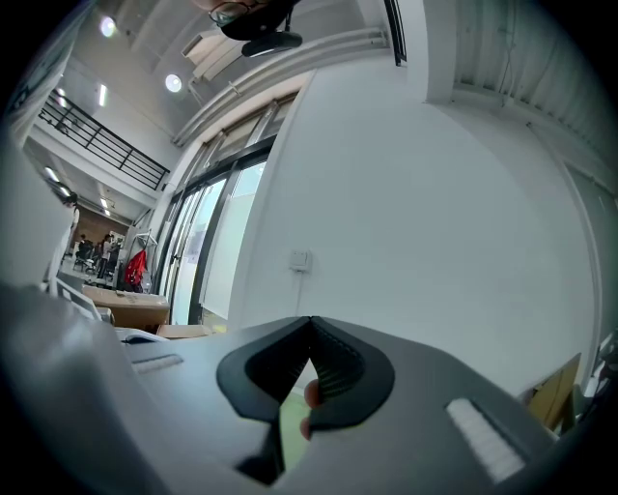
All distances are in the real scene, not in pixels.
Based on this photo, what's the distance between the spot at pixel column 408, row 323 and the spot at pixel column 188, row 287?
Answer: approximately 212.6 centimetres
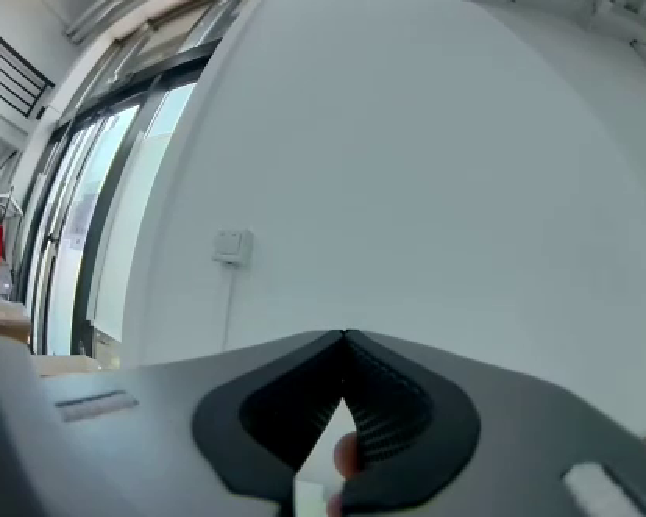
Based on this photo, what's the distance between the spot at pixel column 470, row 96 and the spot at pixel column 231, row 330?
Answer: approximately 88.1 centimetres
